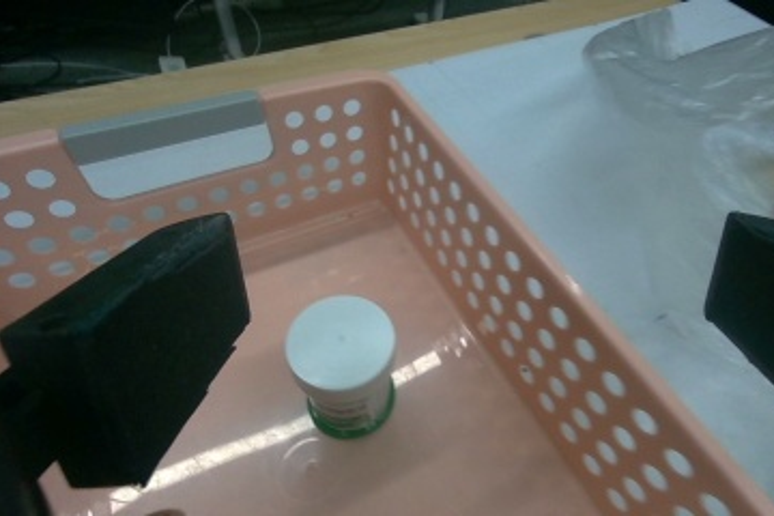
Down or up in the picture: which way must the pink basket at (373,220) go to end up at the small white-lidded jar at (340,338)?
[1] up
[2] down
[2] down
Moving the small white-lidded jar so it sits at the pink basket at (373,220): farther from the camera, or closer to the camera?
[1] closer
[2] farther
[2] farther
Is the small white-lidded jar narrow enough to fit between the fingers when they open to 6.6 cm?
[1] Yes
[2] No
[1] Yes
